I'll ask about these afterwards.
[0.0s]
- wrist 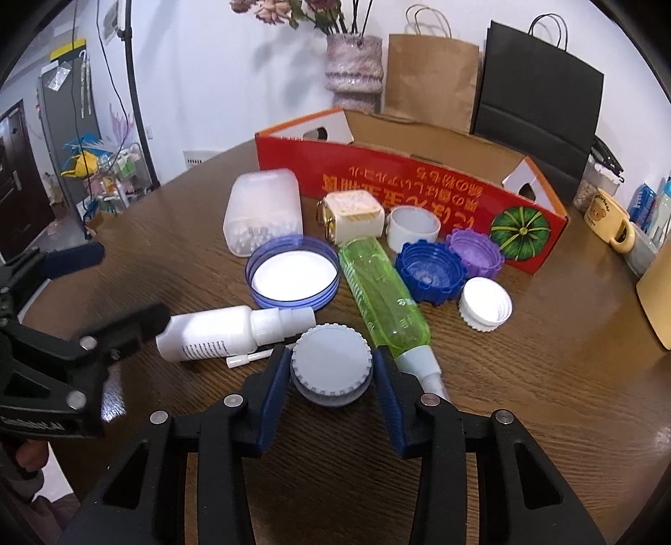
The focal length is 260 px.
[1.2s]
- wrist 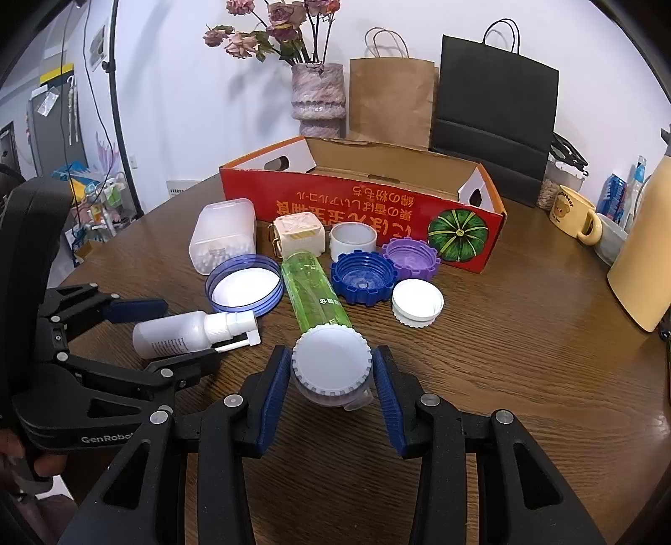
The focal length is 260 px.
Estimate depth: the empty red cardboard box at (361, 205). Approximately 24.1 cm
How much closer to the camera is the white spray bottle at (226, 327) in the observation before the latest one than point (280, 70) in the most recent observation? 40.8 cm
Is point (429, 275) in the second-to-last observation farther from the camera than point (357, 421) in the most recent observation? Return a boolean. True
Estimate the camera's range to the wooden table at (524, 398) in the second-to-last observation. Approximately 12.0 cm
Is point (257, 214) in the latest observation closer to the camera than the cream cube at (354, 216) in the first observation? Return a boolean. False
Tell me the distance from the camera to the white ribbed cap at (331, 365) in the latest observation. Approximately 11.0 cm
